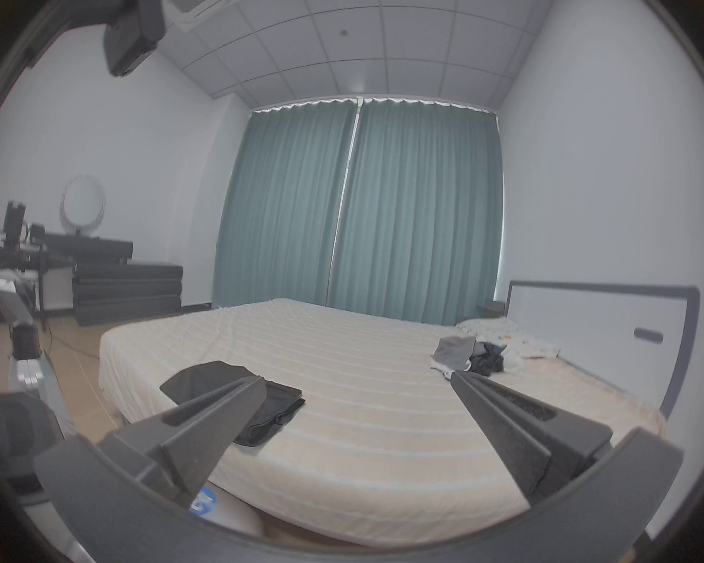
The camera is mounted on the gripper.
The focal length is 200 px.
Question: camera to the surface at x=340, y=225 distance pls
Answer: 2.05 metres

Question: Identify the one closer to the camera: the surface at x=293, y=364 or the surface at x=303, y=108.
Answer: The surface at x=293, y=364

Question: What distance is the surface at x=203, y=263 from the camera at?
Answer: 2.18 metres

Question: Work out how far the surface at x=303, y=108 is from the surface at x=169, y=247.
Answer: 2.44 metres

Question: How far is the surface at x=340, y=225 away from the surface at x=372, y=327?
Answer: 1.19 metres

Question: I want the one farther from the camera, the surface at x=372, y=327 or the surface at x=464, y=220.
Answer: The surface at x=464, y=220

Question: How much distance separates the camera from the surface at x=169, y=247?
Answer: 1.87 metres

Question: What distance separates the surface at x=464, y=220 from the surface at x=293, y=364?
Answer: 1.96 metres

